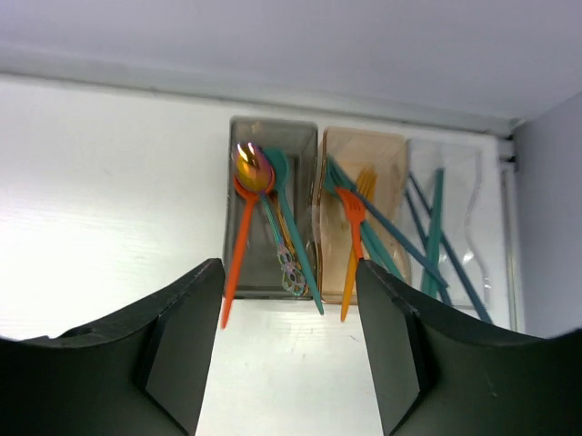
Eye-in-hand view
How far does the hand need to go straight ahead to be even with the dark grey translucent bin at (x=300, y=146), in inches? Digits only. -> 8.5
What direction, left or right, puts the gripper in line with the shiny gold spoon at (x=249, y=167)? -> left
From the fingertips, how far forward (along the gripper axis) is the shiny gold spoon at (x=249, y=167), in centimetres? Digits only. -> 18.4
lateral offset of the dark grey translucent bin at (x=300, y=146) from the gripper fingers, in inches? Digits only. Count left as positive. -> -0.5
